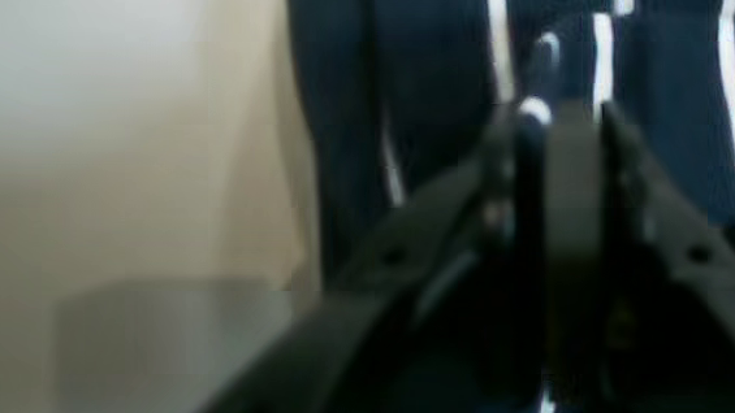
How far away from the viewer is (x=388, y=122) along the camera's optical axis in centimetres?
14.4

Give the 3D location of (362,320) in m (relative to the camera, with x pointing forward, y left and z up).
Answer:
(0.077, 0.000, -0.012)

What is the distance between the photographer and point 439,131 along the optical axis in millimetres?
141

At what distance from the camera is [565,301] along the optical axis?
0.305ft

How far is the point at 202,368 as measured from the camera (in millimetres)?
178

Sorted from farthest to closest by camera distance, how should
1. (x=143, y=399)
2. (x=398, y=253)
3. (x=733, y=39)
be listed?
(x=143, y=399) > (x=733, y=39) > (x=398, y=253)

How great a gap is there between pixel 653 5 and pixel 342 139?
0.069 m

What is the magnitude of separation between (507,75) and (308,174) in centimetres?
5.3

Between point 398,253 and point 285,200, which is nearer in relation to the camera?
point 398,253

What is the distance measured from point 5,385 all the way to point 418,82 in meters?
0.121

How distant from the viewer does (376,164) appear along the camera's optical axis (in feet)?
0.481

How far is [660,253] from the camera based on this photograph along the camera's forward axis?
0.257 feet

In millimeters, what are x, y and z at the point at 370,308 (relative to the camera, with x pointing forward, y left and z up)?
(78, -1, -11)

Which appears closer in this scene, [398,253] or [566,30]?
[398,253]

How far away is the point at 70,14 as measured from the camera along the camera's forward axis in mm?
174

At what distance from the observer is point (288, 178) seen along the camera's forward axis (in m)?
0.168

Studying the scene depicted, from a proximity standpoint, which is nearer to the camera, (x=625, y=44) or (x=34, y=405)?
(x=625, y=44)

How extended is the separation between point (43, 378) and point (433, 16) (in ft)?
0.406

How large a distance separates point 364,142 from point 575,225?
63 mm

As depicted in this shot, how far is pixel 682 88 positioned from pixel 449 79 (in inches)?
1.84

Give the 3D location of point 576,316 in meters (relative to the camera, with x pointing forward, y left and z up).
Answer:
(0.093, -0.028, -0.015)

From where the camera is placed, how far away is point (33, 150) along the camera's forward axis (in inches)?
7.09

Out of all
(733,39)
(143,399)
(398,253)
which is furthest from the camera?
(143,399)
